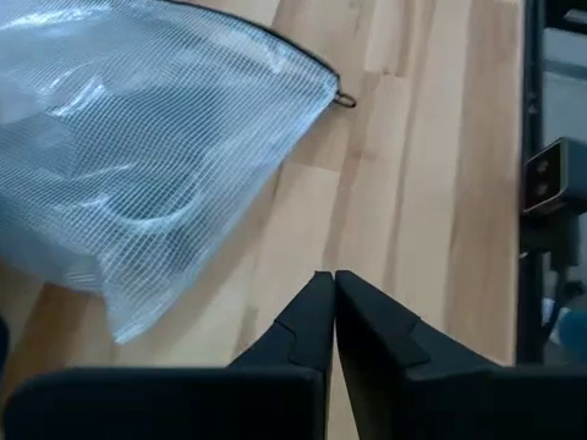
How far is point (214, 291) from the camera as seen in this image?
0.883 feet

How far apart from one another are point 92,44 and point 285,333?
33.8 cm

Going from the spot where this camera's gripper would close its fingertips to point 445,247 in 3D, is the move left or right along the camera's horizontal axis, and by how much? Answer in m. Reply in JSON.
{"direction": "right", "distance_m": 0.099}

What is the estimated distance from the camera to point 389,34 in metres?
0.357

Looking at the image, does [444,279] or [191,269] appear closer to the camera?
[191,269]

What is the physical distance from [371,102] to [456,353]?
0.297 m

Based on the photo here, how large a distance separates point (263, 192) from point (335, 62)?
138 mm

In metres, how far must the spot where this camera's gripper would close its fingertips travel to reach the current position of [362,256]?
0.178

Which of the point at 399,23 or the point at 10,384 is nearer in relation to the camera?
the point at 10,384

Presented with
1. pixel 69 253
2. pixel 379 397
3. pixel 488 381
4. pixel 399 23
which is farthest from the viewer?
pixel 399 23

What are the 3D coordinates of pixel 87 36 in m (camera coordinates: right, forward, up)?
(-0.168, 0.325, 0.150)

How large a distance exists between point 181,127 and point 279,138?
6.7 cm

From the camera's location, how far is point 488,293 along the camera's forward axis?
0.908ft

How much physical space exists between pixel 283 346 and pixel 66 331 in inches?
9.65

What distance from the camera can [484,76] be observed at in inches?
13.59

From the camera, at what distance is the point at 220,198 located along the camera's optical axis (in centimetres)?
24.4

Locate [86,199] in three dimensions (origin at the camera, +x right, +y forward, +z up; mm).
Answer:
(-123, 236, 12)

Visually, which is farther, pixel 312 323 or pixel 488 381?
pixel 312 323

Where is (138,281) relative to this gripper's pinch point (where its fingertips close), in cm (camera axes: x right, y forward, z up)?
(-9.9, 11.3, -1.5)

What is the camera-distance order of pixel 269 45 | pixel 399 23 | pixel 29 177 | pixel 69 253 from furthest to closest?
pixel 399 23 > pixel 269 45 > pixel 29 177 > pixel 69 253

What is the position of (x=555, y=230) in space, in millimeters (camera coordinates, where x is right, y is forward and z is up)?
(181, 267, -7)

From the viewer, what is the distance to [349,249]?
0.284 m

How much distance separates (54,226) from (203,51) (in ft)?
0.554

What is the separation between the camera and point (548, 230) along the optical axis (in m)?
0.274

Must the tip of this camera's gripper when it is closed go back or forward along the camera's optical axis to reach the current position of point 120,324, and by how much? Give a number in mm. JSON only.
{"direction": "forward", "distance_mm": 111}

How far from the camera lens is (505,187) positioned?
0.307 metres

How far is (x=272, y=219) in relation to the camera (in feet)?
0.950
